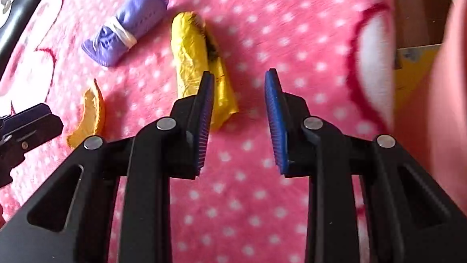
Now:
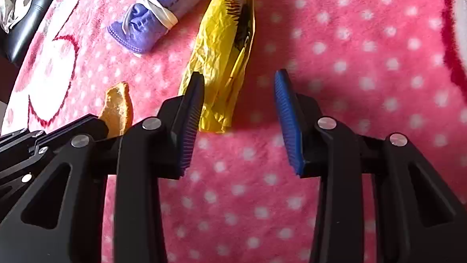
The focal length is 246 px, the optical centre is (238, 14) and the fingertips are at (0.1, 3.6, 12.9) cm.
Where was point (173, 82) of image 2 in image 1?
[132, 90]
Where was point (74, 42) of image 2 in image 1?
[52, 54]
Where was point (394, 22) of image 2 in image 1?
[306, 48]
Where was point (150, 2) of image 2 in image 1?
[115, 26]
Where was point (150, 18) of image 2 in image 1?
[114, 38]
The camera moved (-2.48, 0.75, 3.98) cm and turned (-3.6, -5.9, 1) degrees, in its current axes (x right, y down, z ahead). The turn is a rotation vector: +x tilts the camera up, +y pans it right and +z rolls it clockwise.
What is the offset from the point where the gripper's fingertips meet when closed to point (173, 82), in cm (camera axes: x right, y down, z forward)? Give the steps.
In image 1: (132, 90)
Lens distortion: too large to triangulate
Estimated depth ≈ 15.9 cm
Right of the camera ≈ -4.4 cm
Down from the camera ≈ 4.6 cm
From the fingertips = (right, down, depth) - fingertips = (-4.4, 4.6, 15.9) - (0.1, 3.6, 12.9) = (-4.5, 1.0, 3.0) cm
Between the fingers? no
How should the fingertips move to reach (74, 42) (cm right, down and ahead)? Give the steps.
In image 1: (52, 54)
Lens distortion: too large to triangulate
Estimated depth ≈ 23.6 cm
Right of the camera ≈ -18.9 cm
Down from the camera ≈ 3.2 cm
From the fingertips = (right, down, depth) - fingertips = (-18.9, 3.2, 23.6) - (0.1, 3.6, 12.9) = (-19.0, -0.4, 10.7) cm
Between the fingers? no
